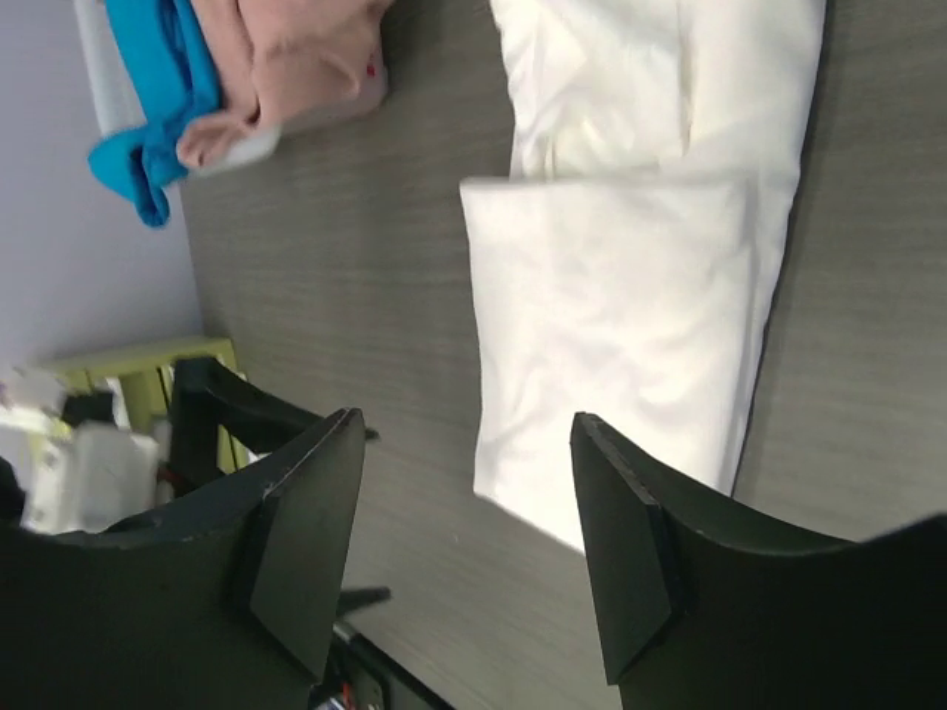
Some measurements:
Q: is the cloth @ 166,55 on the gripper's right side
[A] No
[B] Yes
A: A
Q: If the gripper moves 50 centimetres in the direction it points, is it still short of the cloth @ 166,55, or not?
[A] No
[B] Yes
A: A
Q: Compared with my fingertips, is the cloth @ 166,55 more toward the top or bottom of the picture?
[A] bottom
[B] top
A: B
